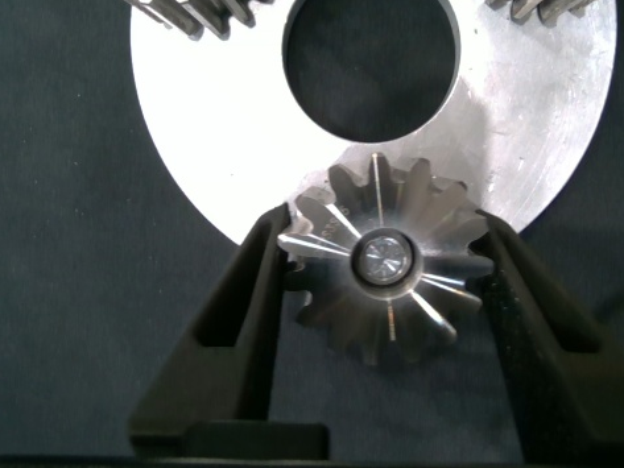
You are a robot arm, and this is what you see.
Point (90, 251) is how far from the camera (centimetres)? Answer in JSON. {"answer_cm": 14.6}
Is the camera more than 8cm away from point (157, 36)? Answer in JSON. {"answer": true}
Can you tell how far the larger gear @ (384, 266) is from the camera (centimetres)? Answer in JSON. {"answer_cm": 9.9}
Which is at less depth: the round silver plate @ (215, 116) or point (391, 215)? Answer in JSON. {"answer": "point (391, 215)"}
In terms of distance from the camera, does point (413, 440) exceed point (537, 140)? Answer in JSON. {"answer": true}
